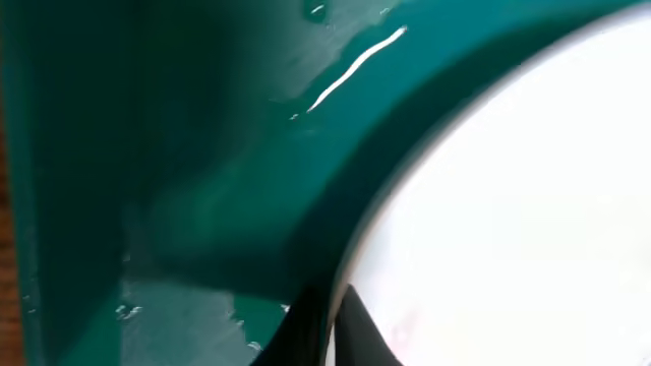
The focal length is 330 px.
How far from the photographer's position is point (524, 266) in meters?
0.11

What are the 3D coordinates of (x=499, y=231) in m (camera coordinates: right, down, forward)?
(0.055, 0.015, 0.104)

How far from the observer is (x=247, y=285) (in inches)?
3.60

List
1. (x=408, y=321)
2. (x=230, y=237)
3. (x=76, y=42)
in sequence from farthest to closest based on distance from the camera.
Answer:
(x=408, y=321), (x=230, y=237), (x=76, y=42)

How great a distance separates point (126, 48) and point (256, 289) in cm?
6.6

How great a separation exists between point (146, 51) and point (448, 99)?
72 mm

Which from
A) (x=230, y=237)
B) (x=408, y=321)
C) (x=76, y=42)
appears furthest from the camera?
(x=408, y=321)

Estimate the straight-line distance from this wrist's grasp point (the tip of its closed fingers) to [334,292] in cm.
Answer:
0.4

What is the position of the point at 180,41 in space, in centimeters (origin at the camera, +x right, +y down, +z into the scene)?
(-3.1, -3.0, 6.9)

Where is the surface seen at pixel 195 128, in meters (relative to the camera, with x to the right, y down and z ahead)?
(-0.030, -0.013, 0.075)

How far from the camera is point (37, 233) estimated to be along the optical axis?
76mm

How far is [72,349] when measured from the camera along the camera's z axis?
0.09m

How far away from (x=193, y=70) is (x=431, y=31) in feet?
0.18

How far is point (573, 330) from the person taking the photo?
12.4 centimetres

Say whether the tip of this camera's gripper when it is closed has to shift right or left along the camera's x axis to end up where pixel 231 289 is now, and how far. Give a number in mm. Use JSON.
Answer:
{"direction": "left", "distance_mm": 25}

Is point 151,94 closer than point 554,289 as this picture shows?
Yes

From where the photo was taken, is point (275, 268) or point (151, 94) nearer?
point (151, 94)

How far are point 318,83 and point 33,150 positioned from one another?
6.4 centimetres

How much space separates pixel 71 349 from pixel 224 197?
0.193ft

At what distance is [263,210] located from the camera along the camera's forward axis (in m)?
0.09

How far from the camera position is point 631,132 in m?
0.10

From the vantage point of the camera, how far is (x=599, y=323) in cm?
12.7

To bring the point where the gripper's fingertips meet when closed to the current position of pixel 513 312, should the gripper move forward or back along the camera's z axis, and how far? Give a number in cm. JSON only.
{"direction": "forward", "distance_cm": 2.1}

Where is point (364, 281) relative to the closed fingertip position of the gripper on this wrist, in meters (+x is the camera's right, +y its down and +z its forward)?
(0.012, -0.004, 0.005)

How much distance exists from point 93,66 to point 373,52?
0.06 m

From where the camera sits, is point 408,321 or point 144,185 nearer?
point 144,185

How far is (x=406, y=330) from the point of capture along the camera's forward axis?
0.11 meters
